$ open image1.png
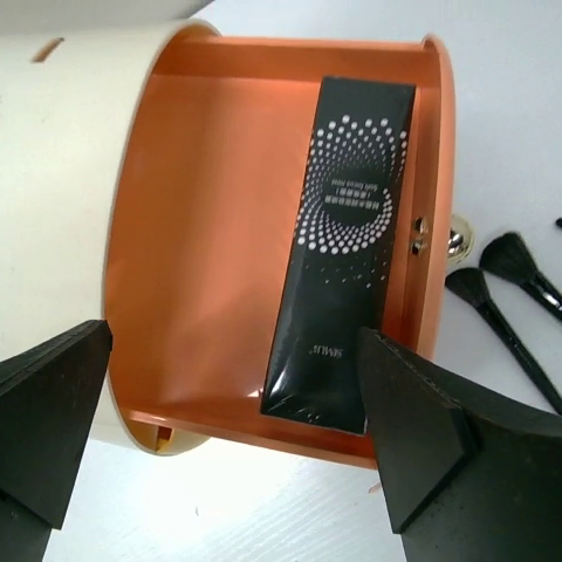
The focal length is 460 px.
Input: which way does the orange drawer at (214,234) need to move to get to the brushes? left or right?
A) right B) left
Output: A
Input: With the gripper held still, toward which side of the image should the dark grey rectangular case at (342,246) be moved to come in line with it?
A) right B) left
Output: B
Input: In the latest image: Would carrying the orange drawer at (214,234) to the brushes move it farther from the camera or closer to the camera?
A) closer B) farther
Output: B
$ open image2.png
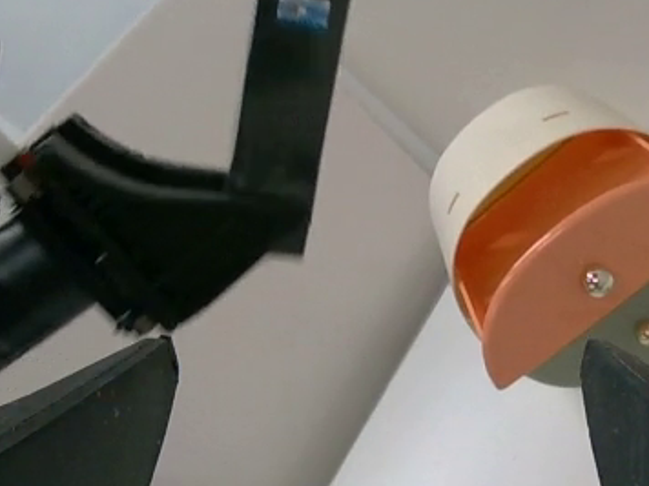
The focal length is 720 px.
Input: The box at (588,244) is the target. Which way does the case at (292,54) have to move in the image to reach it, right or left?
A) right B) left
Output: A
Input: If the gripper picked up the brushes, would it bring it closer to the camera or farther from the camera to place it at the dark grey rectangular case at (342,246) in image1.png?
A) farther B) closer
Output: B
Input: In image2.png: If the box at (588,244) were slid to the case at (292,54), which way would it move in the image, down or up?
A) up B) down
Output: A
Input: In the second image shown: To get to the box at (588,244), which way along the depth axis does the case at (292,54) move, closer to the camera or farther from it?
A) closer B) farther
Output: B
